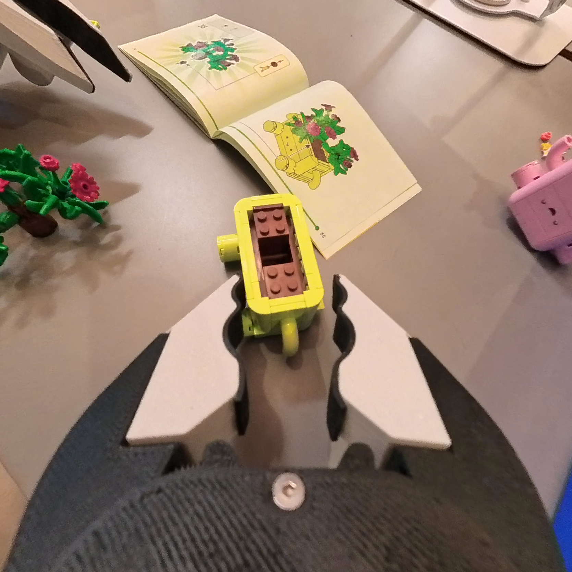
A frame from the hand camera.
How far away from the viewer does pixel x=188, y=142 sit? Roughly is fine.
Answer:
22 centimetres
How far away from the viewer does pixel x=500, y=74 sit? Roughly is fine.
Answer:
29 centimetres
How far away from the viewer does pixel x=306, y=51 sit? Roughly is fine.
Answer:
28 centimetres
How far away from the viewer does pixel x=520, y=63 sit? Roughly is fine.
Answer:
30 centimetres
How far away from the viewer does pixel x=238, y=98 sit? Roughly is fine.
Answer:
22 centimetres
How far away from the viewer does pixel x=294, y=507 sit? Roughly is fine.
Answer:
5 centimetres
